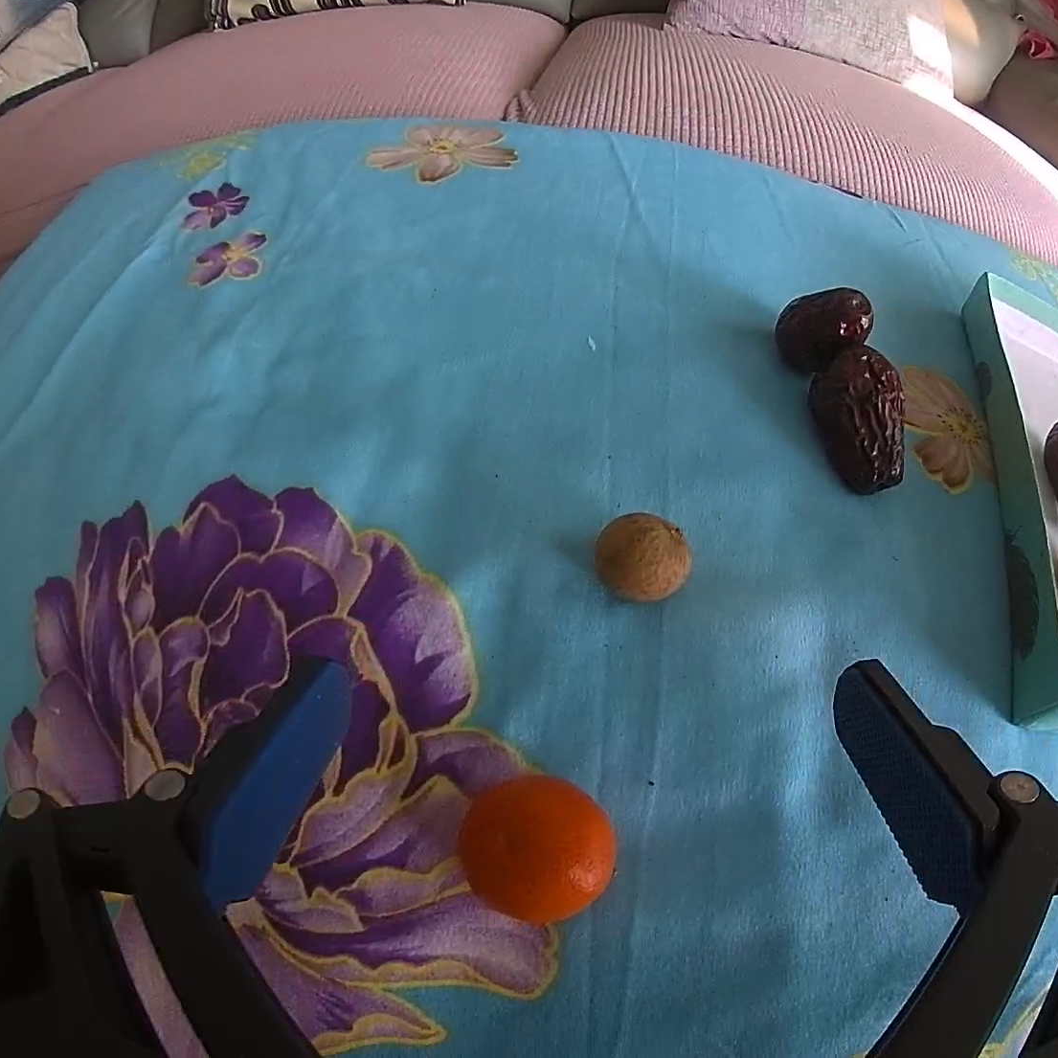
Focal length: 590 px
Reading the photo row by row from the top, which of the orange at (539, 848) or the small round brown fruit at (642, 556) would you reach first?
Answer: the small round brown fruit
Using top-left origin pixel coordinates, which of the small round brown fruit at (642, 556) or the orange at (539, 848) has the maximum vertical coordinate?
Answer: the orange
